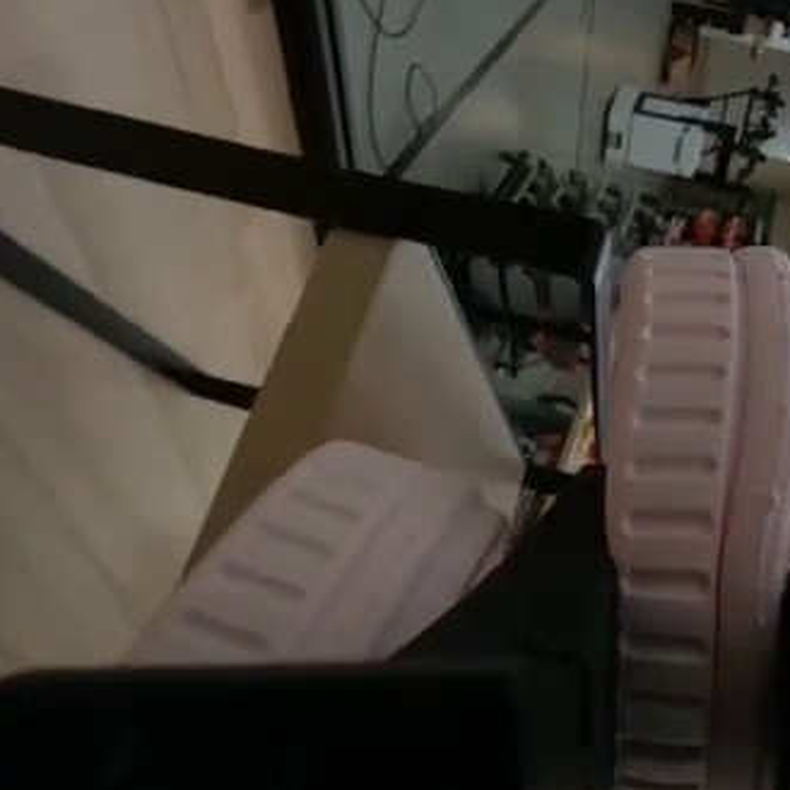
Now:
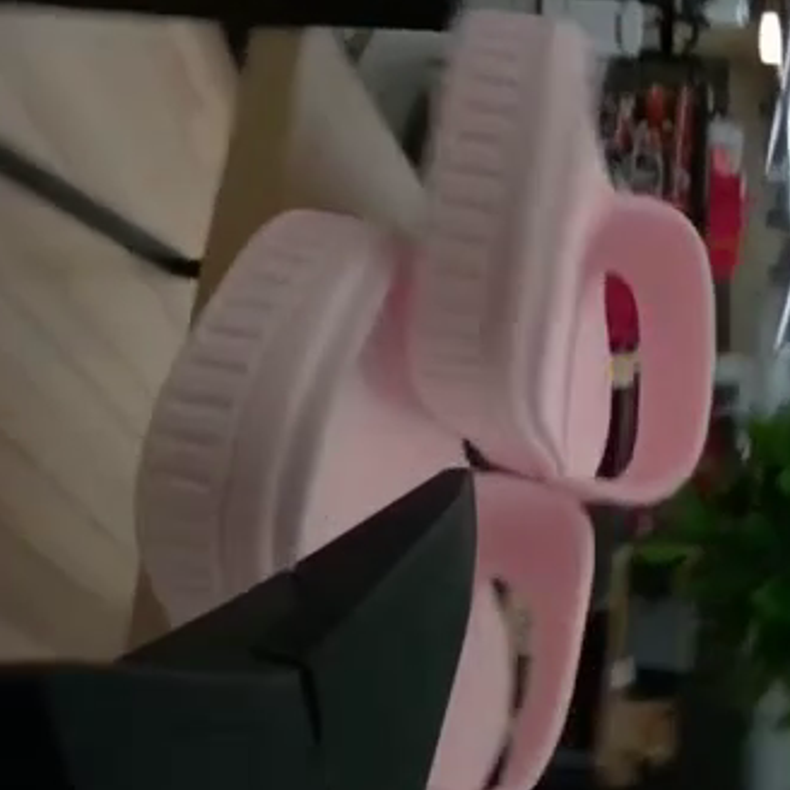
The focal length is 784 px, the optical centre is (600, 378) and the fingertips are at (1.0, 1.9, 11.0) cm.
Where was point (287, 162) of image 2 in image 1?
[349, 383]
